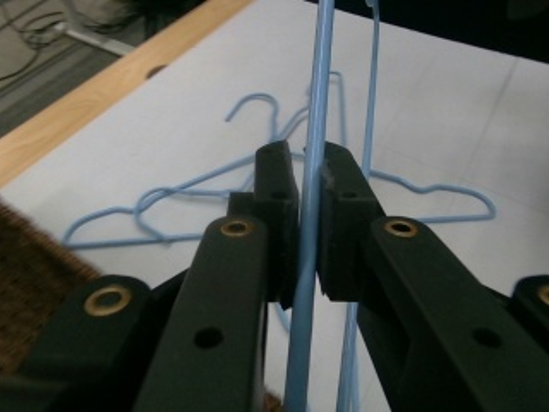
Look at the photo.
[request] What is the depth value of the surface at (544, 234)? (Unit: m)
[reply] 0.330 m.
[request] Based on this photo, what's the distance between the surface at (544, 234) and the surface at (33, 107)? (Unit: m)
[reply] 1.753 m.
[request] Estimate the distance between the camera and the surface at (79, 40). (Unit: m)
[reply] 1.805 m.
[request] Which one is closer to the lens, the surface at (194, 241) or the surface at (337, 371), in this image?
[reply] The surface at (337, 371).
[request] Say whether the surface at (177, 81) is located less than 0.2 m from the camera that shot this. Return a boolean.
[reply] False
